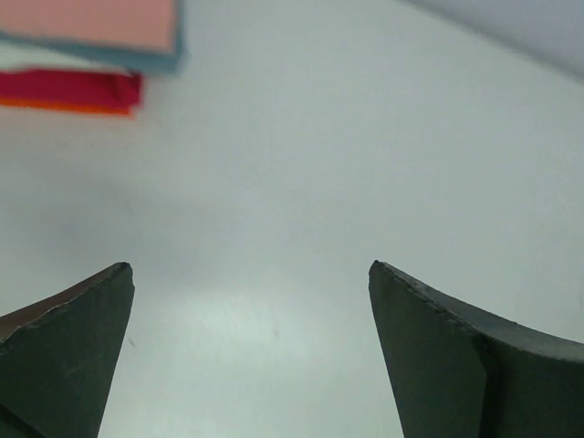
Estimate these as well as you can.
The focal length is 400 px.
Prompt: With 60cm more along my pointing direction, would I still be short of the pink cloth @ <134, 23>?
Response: no

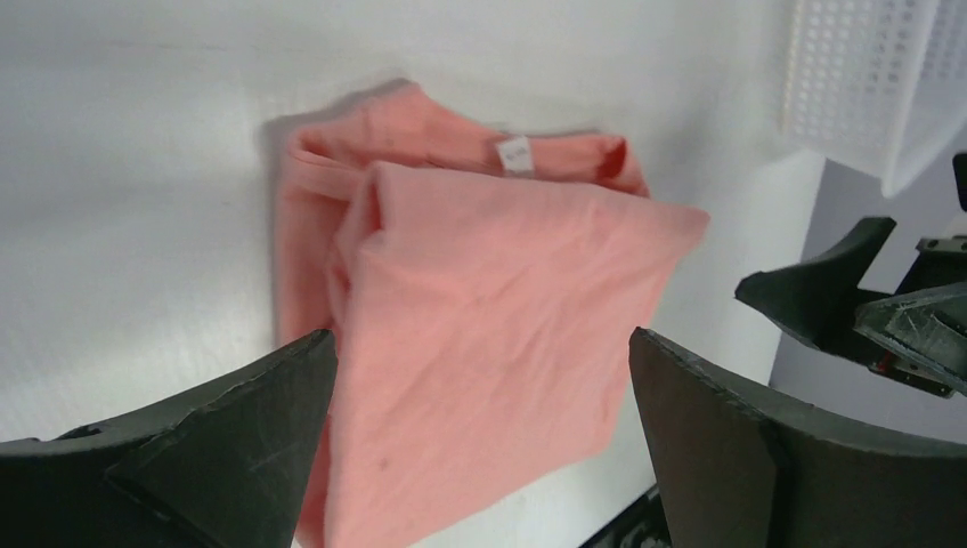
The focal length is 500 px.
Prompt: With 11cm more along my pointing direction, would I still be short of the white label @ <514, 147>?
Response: yes

